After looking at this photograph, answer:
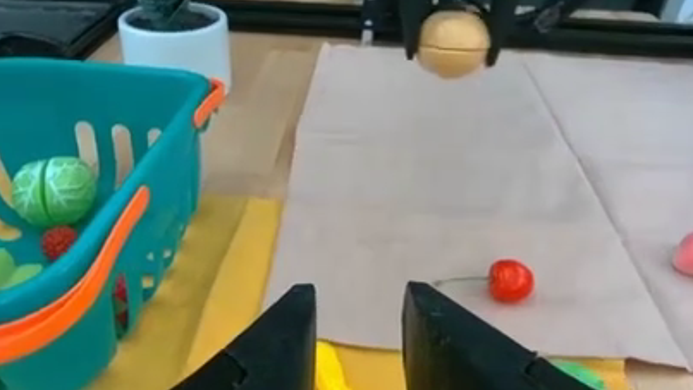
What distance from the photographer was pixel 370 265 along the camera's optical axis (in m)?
0.345

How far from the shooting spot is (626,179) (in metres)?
0.449

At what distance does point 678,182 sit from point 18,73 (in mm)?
486

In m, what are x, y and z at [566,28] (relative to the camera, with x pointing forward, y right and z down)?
(0.685, 0.260, -0.198)

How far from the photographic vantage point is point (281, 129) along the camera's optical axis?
1.598 ft

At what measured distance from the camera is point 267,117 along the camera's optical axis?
1.654ft

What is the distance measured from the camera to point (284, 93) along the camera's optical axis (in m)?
0.547

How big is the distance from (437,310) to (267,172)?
348 mm

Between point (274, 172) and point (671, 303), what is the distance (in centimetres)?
27.4

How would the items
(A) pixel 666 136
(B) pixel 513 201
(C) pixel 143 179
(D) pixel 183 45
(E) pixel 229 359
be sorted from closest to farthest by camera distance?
1. (E) pixel 229 359
2. (C) pixel 143 179
3. (B) pixel 513 201
4. (D) pixel 183 45
5. (A) pixel 666 136

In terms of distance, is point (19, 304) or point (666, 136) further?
point (666, 136)

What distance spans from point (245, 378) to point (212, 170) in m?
0.375

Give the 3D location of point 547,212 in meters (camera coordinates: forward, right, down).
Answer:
(0.404, 0.141, 0.012)

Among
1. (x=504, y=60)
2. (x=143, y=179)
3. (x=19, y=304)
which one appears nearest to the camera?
(x=19, y=304)

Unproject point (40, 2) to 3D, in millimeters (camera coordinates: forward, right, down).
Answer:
(3219, -1839, -1156)

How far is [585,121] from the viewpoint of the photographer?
0.528 metres

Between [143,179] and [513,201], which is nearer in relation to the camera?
[143,179]

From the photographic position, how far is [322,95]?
54.4 centimetres

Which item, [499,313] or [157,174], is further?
[499,313]

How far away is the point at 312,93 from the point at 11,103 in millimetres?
273

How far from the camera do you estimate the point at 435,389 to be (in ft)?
0.265

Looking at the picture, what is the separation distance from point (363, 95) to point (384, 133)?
7.7 centimetres

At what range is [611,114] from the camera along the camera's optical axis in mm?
545
